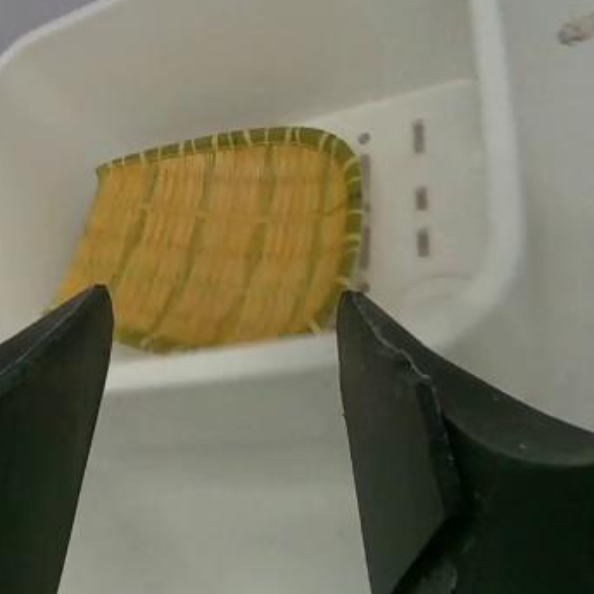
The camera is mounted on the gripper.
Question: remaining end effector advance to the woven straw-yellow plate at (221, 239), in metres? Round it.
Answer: Approx. 0.20 metres.

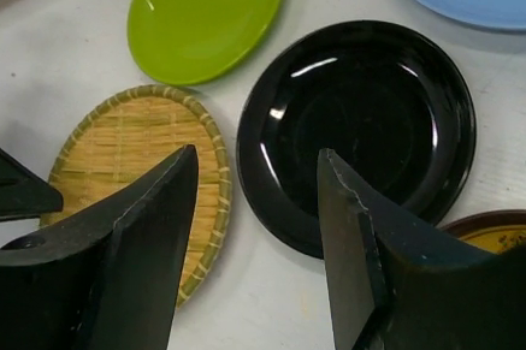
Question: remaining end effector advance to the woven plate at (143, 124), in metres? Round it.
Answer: Approx. 0.14 metres.

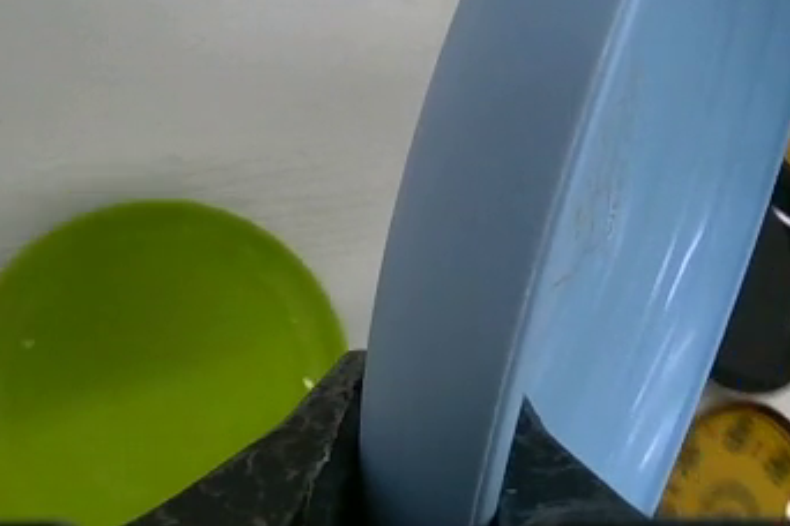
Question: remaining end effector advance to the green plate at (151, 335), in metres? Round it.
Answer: Approx. 0.12 metres.

